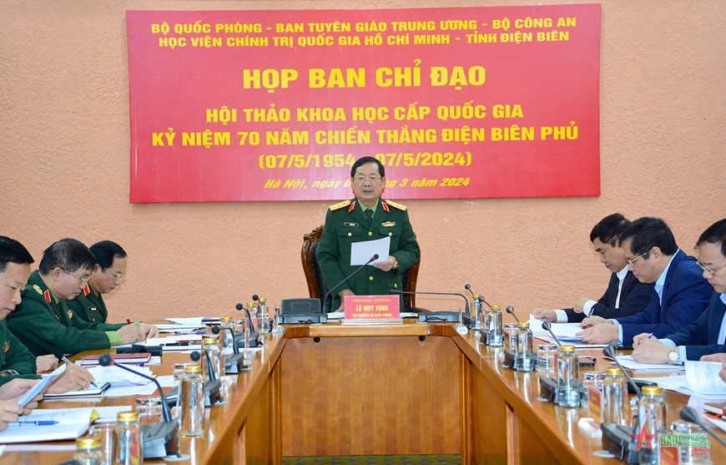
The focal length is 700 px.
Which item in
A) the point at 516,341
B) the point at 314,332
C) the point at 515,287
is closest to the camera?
the point at 516,341

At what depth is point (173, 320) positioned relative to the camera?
12.1 ft

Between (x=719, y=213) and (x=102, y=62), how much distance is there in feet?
13.4

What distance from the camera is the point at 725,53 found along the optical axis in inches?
179

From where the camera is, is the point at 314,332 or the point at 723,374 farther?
the point at 314,332

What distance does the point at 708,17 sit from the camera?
452 centimetres

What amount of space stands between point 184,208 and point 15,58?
1.44 meters

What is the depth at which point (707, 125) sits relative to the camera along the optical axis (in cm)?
455

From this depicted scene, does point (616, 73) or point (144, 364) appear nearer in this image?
point (144, 364)

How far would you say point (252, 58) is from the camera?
4.43 metres

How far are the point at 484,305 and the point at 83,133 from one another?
2760mm

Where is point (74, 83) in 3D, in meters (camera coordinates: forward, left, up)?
(4.48, 1.85, 0.96)

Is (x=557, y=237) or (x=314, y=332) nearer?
(x=314, y=332)

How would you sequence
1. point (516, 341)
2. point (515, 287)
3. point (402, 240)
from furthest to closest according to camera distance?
point (515, 287)
point (402, 240)
point (516, 341)

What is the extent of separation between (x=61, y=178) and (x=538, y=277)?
3151mm

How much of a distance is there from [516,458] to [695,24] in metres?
3.58

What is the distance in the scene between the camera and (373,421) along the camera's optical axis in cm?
321

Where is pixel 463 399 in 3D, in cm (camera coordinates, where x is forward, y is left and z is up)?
(307, -44, -73)

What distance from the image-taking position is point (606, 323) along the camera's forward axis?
2674 millimetres

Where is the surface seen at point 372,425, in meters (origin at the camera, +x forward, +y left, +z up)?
(3.21, -0.04, -0.88)

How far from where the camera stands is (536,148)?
4449mm

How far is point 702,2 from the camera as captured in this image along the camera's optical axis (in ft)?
14.9

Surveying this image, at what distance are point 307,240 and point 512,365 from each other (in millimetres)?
2035
